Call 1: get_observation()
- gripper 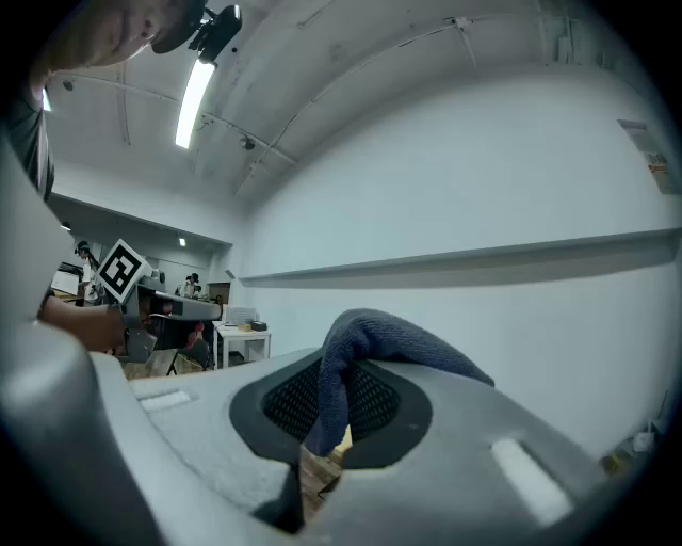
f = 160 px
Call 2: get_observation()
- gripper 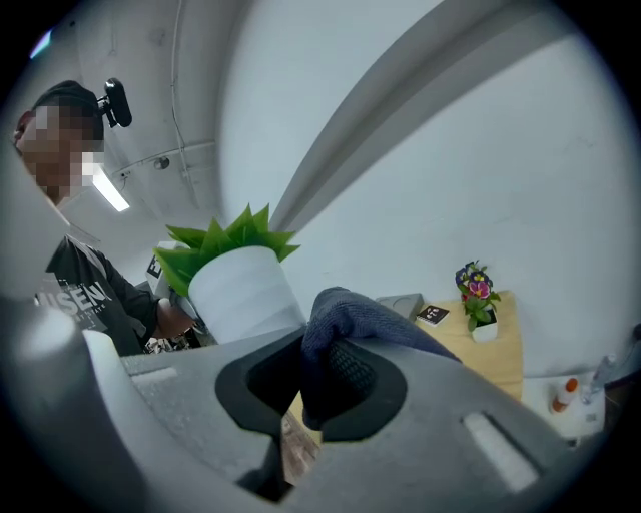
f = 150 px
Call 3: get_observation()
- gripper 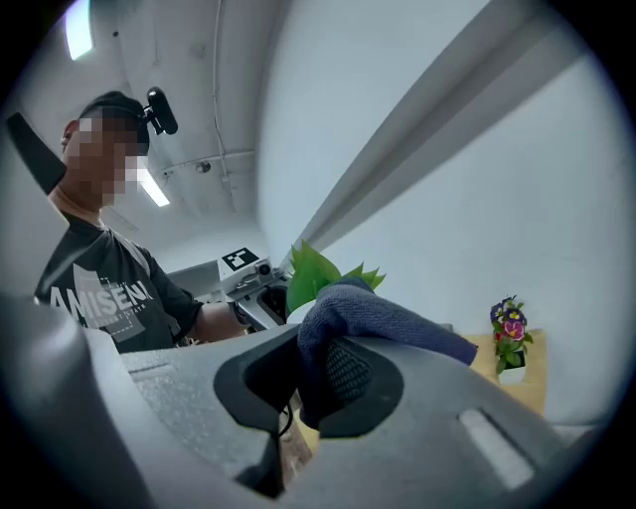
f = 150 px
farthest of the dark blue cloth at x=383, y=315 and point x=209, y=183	point x=209, y=183
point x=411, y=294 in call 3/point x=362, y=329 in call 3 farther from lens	point x=411, y=294 in call 3
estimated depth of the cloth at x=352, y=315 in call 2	9 cm
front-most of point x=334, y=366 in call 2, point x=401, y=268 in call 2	point x=334, y=366 in call 2
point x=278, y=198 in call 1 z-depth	214 cm
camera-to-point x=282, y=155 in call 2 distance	63 cm
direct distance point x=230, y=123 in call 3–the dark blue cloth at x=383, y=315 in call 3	232 cm
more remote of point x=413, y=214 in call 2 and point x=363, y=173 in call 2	point x=363, y=173 in call 2
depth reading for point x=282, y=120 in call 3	85 cm
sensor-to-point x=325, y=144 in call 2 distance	51 cm
